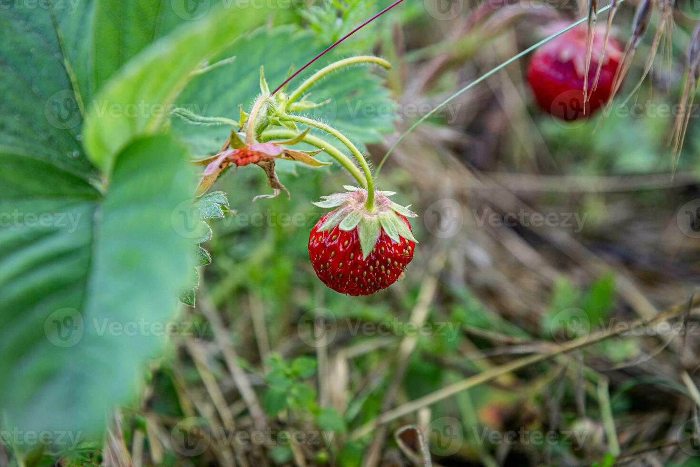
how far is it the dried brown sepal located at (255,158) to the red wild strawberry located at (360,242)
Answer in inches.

Around 0.8 in.

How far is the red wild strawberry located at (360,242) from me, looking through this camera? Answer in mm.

Around 116 mm.

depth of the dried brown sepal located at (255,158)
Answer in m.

Around 0.106 m.

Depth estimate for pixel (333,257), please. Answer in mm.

Around 118 mm.

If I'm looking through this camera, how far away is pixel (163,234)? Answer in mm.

Around 90 mm.

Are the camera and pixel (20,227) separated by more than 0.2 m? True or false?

False.

